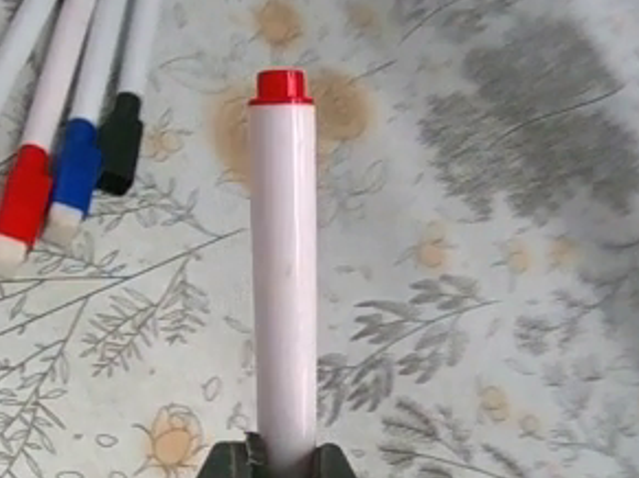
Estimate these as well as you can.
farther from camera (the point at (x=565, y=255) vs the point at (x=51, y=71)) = point at (x=565, y=255)
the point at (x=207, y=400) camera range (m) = 0.291
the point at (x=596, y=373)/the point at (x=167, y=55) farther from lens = point at (x=596, y=373)
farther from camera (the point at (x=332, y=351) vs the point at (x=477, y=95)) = point at (x=477, y=95)
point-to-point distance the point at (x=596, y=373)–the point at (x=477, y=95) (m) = 0.132
